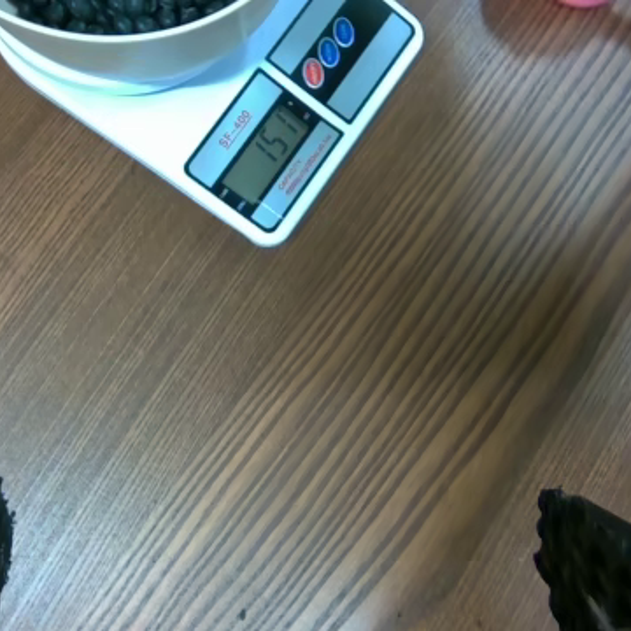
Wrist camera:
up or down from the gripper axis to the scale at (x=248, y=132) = up
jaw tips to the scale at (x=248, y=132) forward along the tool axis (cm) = 22.6
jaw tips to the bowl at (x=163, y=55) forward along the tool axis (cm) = 16.2
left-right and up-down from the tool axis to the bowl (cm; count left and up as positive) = (+4.6, +6.7)
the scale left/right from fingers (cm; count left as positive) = +2.0
